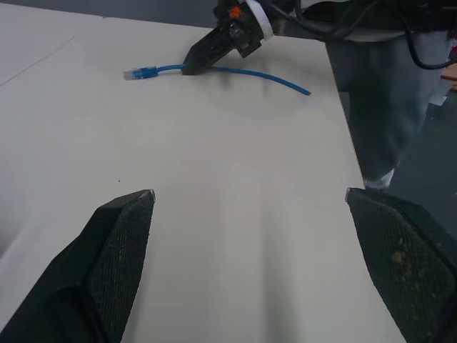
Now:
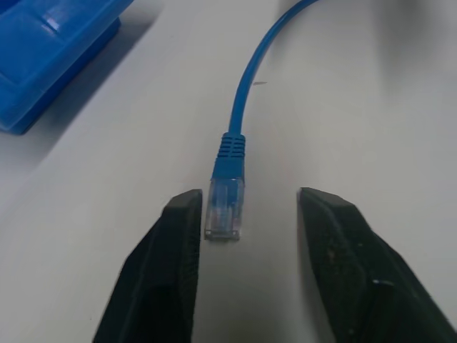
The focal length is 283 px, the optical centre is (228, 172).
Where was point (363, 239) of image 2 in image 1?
on the gripper
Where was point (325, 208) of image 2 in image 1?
on the gripper
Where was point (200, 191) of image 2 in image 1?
on the gripper
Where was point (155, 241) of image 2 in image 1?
on the gripper
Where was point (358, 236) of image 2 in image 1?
on the gripper
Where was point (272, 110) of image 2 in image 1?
out of view
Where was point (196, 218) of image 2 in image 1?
on the gripper
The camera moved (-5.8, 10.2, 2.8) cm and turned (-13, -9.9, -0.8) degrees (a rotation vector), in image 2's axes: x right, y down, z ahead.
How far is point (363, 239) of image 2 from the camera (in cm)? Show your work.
Match in image 1: it moves with the camera, so can't triangulate
Depth by eye ≈ 6.8 cm
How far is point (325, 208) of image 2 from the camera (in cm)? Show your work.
Match in image 1: it moves with the camera, so can't triangulate
Depth by eye ≈ 8.4 cm
